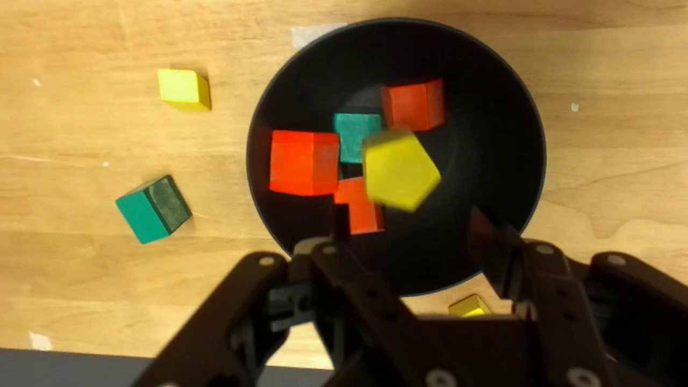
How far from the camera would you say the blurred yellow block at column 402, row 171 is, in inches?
8.7in

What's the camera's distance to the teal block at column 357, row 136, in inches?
10.2in

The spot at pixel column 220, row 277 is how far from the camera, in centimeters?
35.7cm

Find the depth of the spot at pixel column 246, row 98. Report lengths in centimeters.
28.8cm

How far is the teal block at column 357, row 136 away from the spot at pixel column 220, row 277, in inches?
7.6in

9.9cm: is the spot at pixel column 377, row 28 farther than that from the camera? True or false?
True

